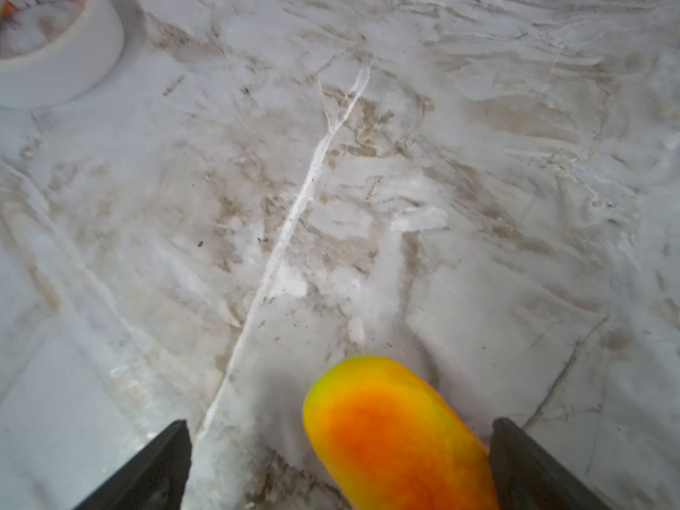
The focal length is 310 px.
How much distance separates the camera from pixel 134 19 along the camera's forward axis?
0.200 metres

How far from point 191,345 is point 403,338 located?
0.309 feet

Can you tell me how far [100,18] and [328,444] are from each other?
237 mm

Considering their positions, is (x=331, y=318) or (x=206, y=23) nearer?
(x=331, y=318)

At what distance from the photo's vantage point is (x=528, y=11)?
213 mm

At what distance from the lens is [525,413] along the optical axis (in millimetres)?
131

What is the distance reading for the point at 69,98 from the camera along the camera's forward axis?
17.7 centimetres

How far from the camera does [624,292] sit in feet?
0.492

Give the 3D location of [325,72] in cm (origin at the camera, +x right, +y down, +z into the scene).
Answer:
(-0.9, -10.4, 19.0)

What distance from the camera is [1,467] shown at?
11.9 centimetres

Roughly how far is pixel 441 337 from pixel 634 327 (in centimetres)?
9.3

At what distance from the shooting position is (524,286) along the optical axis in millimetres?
149

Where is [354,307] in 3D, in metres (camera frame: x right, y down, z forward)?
(0.007, 0.023, 0.144)

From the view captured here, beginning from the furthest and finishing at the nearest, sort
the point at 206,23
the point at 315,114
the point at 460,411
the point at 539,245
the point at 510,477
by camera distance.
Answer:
the point at 206,23
the point at 315,114
the point at 539,245
the point at 460,411
the point at 510,477

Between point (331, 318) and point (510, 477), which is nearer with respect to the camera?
point (510, 477)

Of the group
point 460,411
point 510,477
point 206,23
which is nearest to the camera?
point 510,477

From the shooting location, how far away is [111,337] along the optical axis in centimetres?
13.6

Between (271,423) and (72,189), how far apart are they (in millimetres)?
149

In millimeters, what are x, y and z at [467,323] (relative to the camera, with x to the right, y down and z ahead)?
(59, 30, 143)

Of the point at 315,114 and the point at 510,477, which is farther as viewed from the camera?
the point at 315,114

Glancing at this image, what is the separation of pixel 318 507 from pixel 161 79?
0.223 meters

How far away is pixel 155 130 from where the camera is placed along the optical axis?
6.80 inches

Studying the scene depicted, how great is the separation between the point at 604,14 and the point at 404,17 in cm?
14.0
